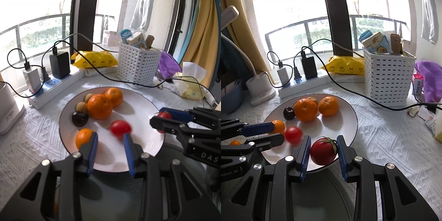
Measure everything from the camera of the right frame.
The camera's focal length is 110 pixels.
(1) Checking: how far is the white basket at pixel (388,78) from my camera right now?
a: 17cm b: 63cm c: 9cm d: 33cm
Solution: a
(2) How far away from the viewer does the plate at pixel (348,107) sit?
a: 9cm b: 4cm c: 42cm d: 20cm
Solution: d
(3) Given 9cm, is point (398,49) nearer the camera than that?
a: Yes b: No
Solution: b
(4) Judging by depth only, is point (367,62) nearer to the viewer than point (364,102)?
a: Yes b: No
Solution: a
(5) From the camera, how far is point (302,162)?
a: 7cm b: 16cm
Solution: a
(6) Does point (330,137) sit beyond the 13cm mark from the camera?
a: No b: Yes
Solution: b
(7) what depth is point (336,63) at
a: 16cm b: 29cm c: 52cm d: 93cm
Solution: b
(8) How far are point (364,102) and the white basket at pixel (388,78) from each other?
a: 6cm b: 12cm c: 4cm d: 8cm
Solution: d
